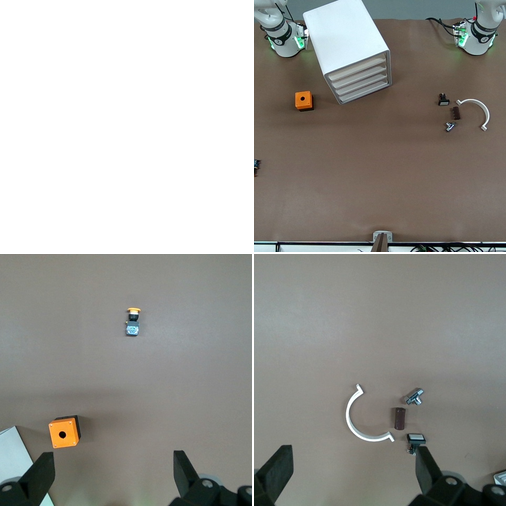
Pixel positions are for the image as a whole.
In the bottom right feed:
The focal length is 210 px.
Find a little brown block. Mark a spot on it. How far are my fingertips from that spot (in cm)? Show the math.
Where the fingertips would meet: pixel (354, 457), depth: about 16.4 cm
Little brown block: pixel (399, 418), depth: about 60.8 cm
Ahead = object depth - fingertip depth = 60.8 - 16.4 = 44.4 cm
Right of the fingertips: about 10.3 cm
Down from the fingertips: about 5.3 cm
Straight-line distance = sqrt(ahead^2 + right^2 + down^2) = sqrt(44.4^2 + 10.3^2 + 5.3^2) = 45.9 cm
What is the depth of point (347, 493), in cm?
66.7
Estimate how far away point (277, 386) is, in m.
0.608
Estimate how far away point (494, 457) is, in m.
0.662
